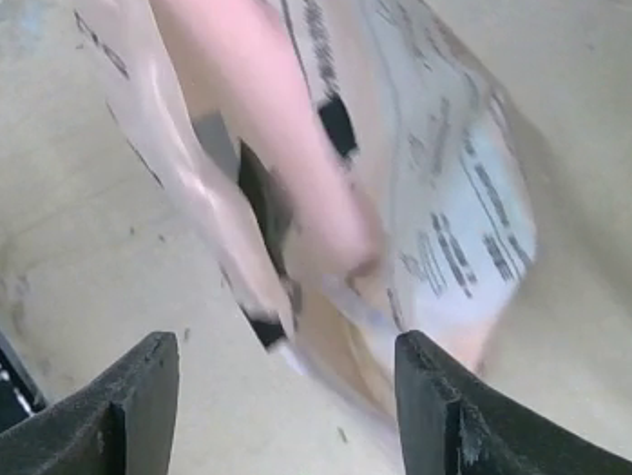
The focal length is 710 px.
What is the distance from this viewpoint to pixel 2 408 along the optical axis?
1.487 ft

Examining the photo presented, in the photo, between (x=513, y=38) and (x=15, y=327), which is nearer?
(x=513, y=38)

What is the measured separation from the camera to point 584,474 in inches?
2.95

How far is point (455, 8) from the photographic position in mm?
354

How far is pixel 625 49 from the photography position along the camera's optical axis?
33.0cm

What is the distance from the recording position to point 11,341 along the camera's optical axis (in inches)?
17.88

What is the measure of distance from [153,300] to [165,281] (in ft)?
0.047

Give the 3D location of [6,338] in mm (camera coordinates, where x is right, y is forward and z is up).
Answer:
(-203, 456, -66)

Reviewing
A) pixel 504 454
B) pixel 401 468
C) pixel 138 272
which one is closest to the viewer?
pixel 504 454

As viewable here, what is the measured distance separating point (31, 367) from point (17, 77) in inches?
7.26

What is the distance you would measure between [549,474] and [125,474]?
0.057m

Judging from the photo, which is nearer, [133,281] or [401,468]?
[401,468]

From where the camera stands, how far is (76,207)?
432 mm

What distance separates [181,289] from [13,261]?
0.125 m

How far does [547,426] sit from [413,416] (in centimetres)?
3.5

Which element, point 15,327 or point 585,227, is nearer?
point 585,227

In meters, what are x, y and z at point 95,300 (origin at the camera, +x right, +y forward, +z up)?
(-0.136, 0.430, -0.038)

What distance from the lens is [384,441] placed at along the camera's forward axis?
1.224ft

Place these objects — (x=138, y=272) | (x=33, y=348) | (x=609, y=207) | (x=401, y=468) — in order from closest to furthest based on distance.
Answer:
1. (x=609, y=207)
2. (x=401, y=468)
3. (x=138, y=272)
4. (x=33, y=348)

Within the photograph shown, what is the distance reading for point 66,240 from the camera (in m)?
0.436

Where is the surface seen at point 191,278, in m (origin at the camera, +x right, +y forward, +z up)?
(-0.072, 0.408, -0.024)

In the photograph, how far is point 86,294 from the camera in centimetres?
43.2

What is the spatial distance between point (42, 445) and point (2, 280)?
16.02 inches
